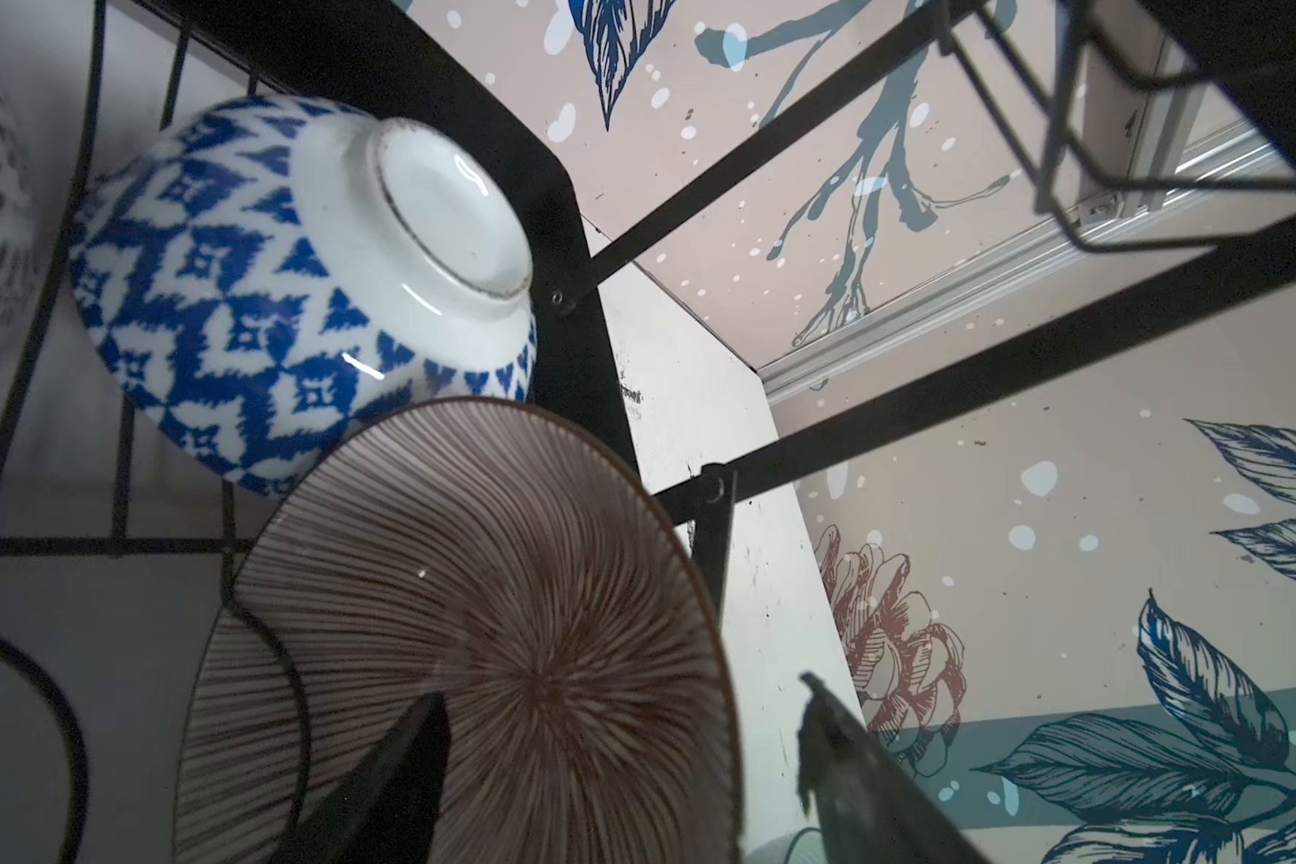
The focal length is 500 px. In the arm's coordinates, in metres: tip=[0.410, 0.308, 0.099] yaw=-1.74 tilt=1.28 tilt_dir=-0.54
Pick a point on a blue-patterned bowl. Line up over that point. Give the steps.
Blue-patterned bowl: pixel (271, 305)
Where the gripper would land: (375, 753)
Offset right in the image ≈ -0.076 m
Offset up in the image ≈ 0.062 m
Image right, in the arm's axes = (cos(yaw), sin(yaw)) = (cos(-1.74), sin(-1.74)) = (-0.168, -0.986)
Image up, in the arm's axes = (-sin(yaw), cos(yaw)) = (0.986, -0.168)
Move = offset right × image right + offset up × image up = -0.076 × (-0.168, -0.986) + 0.062 × (0.986, -0.168) = (0.074, 0.065) m
New position = tip + move = (0.410, 0.308) + (0.074, 0.065) = (0.484, 0.373) m
Length of the move = √(0.074² + 0.065²) = 0.098 m
Lined up to begin with (within 0.02 m)? 0.098 ≥ 0.02, so no
